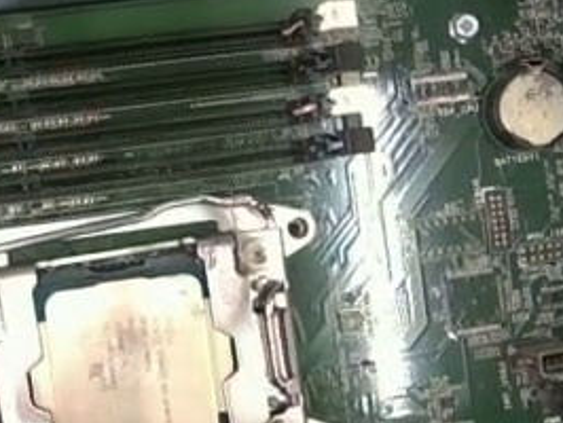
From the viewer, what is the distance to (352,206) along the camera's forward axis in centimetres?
22.6

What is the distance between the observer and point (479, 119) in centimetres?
23.6

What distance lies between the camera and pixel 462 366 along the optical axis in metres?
0.233

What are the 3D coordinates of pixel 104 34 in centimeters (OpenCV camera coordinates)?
(-4.5, -4.5, 20.9)

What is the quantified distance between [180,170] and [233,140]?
0.016 metres

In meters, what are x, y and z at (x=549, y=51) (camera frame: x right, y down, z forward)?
(0.072, -0.043, 0.241)

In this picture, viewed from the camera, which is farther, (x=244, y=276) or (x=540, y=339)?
(x=540, y=339)

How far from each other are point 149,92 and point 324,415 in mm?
96

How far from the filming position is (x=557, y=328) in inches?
9.47

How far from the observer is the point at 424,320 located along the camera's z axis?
0.756ft

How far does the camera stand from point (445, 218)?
0.232 m

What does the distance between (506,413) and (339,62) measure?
0.348ft

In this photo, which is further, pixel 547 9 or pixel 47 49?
pixel 547 9

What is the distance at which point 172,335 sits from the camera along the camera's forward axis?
0.205 metres

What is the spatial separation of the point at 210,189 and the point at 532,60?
0.091 metres

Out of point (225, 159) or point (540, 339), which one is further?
point (540, 339)

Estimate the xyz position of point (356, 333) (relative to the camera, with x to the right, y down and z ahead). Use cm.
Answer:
(1.9, 3.2, 22.5)

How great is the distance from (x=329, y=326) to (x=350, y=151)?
48 millimetres

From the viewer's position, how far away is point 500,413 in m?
0.235

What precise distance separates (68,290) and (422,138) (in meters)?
0.102

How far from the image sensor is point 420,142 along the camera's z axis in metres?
0.231
